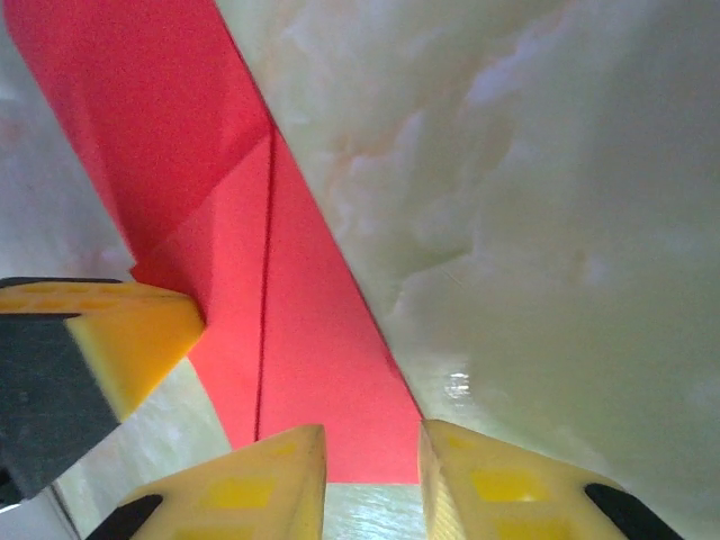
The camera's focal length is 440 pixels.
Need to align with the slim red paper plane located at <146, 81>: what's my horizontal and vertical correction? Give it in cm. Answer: Move the gripper 6.7cm to the left and 6.9cm up.
